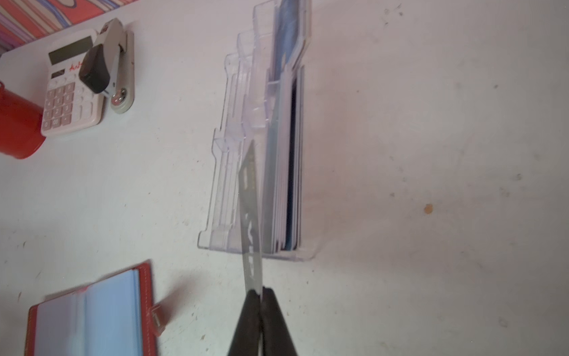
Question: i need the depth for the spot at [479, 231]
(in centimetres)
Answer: Maybe 18.6cm.

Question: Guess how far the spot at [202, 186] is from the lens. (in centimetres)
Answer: Around 24.5cm.

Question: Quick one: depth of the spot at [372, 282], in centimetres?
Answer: The camera is 18.9cm from the spot at [372, 282].

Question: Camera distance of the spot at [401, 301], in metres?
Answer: Around 0.183m.

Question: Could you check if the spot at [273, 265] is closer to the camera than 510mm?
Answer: Yes.

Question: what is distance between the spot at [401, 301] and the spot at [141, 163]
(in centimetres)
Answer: That's roughly 30.5cm.

